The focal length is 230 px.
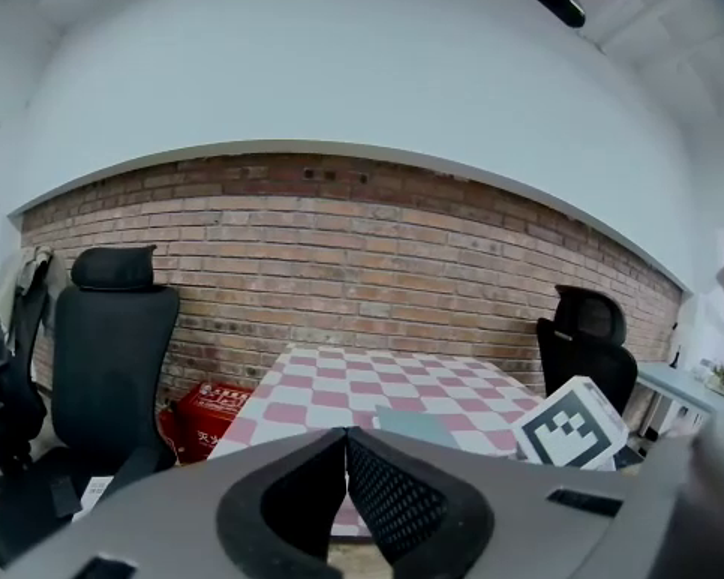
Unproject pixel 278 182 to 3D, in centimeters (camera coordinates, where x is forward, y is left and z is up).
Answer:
(75.8, 29.6, 39.5)

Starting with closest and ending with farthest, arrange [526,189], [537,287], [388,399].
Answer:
[388,399]
[526,189]
[537,287]

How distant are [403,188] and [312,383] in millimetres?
717

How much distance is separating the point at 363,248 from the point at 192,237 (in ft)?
2.170

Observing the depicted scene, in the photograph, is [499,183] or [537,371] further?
[537,371]

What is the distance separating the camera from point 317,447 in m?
0.079

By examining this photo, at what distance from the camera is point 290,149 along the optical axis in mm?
676

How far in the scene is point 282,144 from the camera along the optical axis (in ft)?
2.130

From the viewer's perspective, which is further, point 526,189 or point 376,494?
point 526,189

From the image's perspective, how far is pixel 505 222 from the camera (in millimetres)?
839

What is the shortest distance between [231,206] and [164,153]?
333 millimetres

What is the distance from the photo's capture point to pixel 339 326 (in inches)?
31.99

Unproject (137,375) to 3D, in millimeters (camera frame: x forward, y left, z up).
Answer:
(442, 645, -232)

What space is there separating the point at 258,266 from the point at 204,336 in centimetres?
37.2

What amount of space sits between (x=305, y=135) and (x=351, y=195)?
0.252 meters

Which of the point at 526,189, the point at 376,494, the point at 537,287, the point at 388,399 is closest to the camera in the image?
the point at 376,494

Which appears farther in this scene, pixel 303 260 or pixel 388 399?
pixel 303 260

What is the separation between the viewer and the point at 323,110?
62.6cm

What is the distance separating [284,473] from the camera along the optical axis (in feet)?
0.187

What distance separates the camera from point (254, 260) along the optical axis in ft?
2.529

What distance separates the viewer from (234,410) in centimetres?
64.0

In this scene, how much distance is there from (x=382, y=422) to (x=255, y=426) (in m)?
0.238

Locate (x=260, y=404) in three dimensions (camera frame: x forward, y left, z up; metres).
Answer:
(0.400, 0.209, -0.234)
